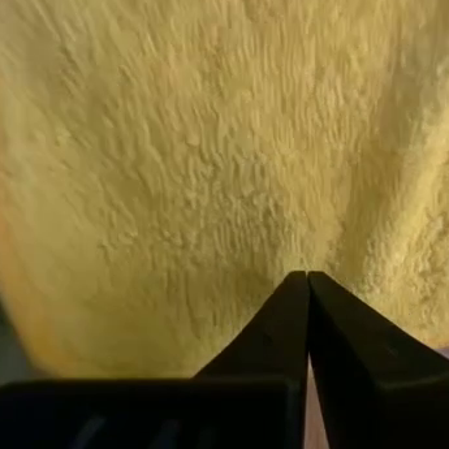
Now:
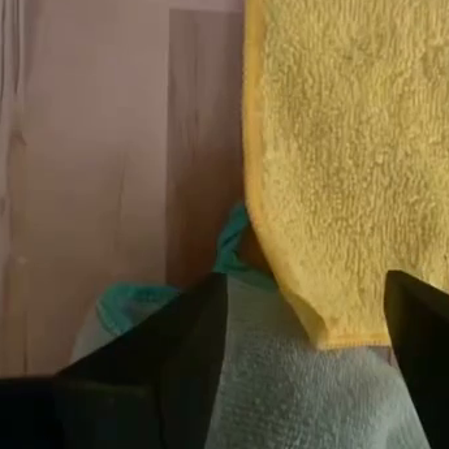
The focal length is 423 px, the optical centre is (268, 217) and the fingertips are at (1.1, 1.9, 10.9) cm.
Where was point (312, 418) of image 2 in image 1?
out of view
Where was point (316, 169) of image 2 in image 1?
[104, 165]
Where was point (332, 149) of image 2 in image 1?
[123, 134]
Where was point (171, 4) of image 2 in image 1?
out of view
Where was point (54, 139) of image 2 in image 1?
out of view
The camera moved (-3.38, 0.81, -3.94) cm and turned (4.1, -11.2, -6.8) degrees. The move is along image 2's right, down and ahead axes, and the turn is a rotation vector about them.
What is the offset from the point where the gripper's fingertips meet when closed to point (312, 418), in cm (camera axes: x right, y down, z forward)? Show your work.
Same point in image 1: out of view, so can't triangulate
Depth by eye ≈ 12.8 cm
Right of the camera = (x − centre x) × depth / focal length = (312 − 268) × 12.8 / 423 = 1.3 cm
Down from the camera = (y − centre y) × depth / focal length = (418 − 217) × 12.8 / 423 = 6.1 cm
Offset = (right, down, depth) − fingertips = (1.3, 6.1, 12.8) − (1.1, 1.9, 10.9) = (0.2, 4.2, 1.9) cm
Would closing now pinch that exact spot? no
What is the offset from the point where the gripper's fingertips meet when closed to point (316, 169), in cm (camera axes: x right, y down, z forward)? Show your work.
Same point in image 1: (104, 165)
Lens distortion: small
Corrected for the turn = (104, 165) rotated by (-4.1, 11.2, 6.8) degrees = (199, 184)
Parallax in x = 199 − 316 = -117 px
Pixels from centre = 199 − 268 = -69 px
Depth = (focal length × move right − pixels from centre × move ahead) / parallax = (423 × (-3.38) − (-69) × (-3.94)) / (-117) = (-1429.74 − 271.86) / (-117) = -1701.6 / (-117) = 14.5 cm
Right of the camera = (x − centre x) × depth / focal length = (316 − 268) × 14.5 / 423 = 1.6 cm
Down from the camera = (y − centre y) × depth / focal length = (169 − 217) × 14.5 / 423 = -1.6 cm
Offset = (right, down, depth) − fingertips = (1.6, -1.6, 14.5) − (1.1, 1.9, 10.9) = (0.5, -3.5, 3.6) cm
Would closing now pinch that exact spot? no
